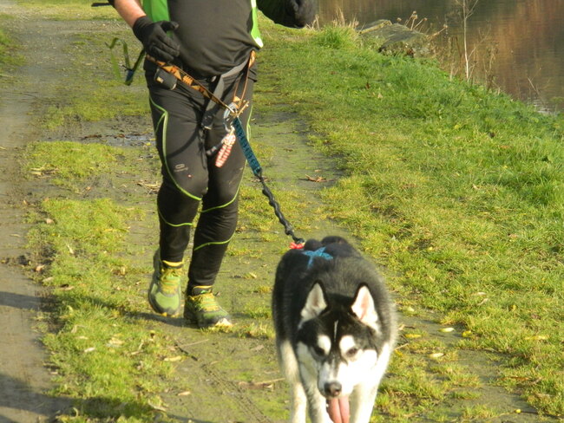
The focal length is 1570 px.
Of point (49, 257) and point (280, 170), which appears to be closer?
point (49, 257)

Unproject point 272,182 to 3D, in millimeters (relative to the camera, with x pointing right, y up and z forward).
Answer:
(-104, 303, 16359)

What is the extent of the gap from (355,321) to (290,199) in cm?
836

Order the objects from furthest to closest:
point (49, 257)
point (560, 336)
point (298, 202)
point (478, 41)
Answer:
1. point (478, 41)
2. point (298, 202)
3. point (49, 257)
4. point (560, 336)

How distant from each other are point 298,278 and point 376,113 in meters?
14.3

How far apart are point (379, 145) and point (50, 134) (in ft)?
14.1

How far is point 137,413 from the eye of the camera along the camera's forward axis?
7.88 meters

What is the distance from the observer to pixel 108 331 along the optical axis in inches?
382

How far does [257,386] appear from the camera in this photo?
340 inches

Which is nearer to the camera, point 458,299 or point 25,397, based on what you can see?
point 25,397

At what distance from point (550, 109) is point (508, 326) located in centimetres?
1656

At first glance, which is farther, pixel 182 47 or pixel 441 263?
pixel 441 263

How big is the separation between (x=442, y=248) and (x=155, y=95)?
4388 mm

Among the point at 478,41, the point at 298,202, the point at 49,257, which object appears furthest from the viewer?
the point at 478,41

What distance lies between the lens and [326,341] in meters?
6.70

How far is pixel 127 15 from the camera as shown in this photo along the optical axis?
8930 mm

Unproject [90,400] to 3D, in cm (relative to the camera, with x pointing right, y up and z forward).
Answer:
(-99, -98, 810)

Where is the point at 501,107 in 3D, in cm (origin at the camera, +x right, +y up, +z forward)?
(309, 148, 2214)

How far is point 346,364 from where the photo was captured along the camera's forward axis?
21.8 ft

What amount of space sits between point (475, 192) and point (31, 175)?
4.67 meters

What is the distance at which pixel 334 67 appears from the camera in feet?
93.9

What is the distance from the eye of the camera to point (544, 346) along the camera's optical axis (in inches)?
376

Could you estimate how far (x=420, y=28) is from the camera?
40594 mm
